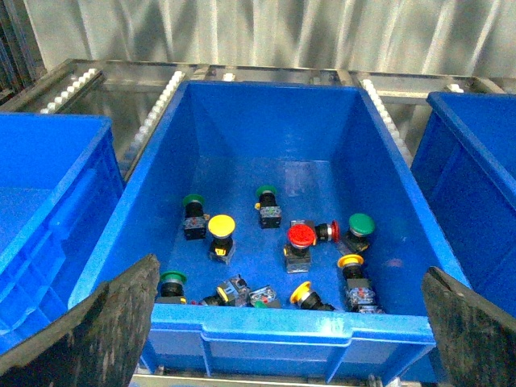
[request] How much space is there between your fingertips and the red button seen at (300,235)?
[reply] Close to 36.7 cm.
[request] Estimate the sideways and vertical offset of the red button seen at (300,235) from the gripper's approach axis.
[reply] Shift 5.3 cm right and 20.9 cm down.
